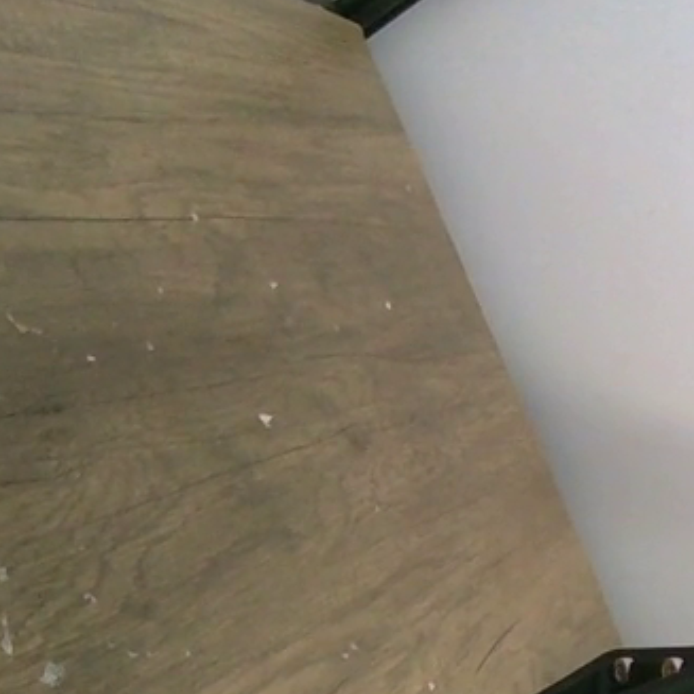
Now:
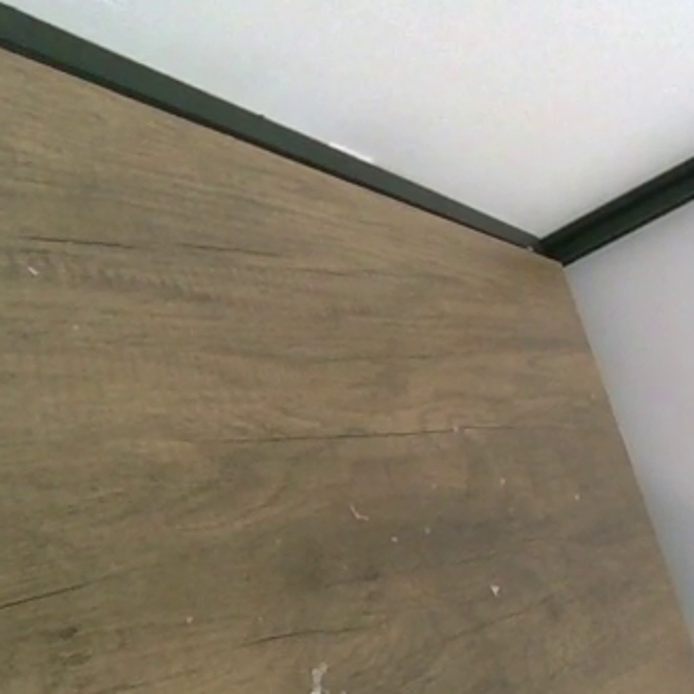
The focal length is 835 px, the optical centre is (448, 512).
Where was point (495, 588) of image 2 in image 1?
[266, 418]
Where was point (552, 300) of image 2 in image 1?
[346, 67]
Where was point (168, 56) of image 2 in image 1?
out of view
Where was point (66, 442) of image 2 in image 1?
out of view
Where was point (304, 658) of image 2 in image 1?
out of view
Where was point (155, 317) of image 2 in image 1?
out of view
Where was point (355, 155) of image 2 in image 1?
out of view
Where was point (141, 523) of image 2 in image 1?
out of view
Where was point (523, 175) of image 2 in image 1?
out of view
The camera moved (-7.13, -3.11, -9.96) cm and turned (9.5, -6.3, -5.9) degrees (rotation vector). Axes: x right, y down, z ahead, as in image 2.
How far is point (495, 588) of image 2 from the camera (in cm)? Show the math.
Same point in image 1: (266, 418)
Lens distortion: small
Without the rotation = (266, 418) rotated by (-9.5, 6.3, 5.9) degrees = (364, 544)
Parallax in x = 364 - 495 = -131 px
Pixels from centre = 364 - 448 = -84 px
Depth = (focal length * move right - pixels from centre * move ahead) / parallax = (835 * (-7.13) - (-84) * (-9.96)) / (-131) = (-5953.55 - 836.64) / (-131) = -6790.19 / (-131) = 51.8 cm
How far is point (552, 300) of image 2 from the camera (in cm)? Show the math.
Same point in image 1: (346, 67)
Lens distortion: small
Without the rotation = (346, 67) rotated by (-9.5, 6.3, 5.9) degrees = (478, 230)
Parallax in x = 478 - 552 = -74 px
Pixels from centre = 478 - 448 = 30 px
Depth = (focal length * move right - pixels from centre * move ahead) / parallax = (835 * (-7.13) - 30 * (-9.96)) / (-74) = (-5953.55 - (-298.8)) / (-74) = -5654.75 / (-74) = 76.4 cm
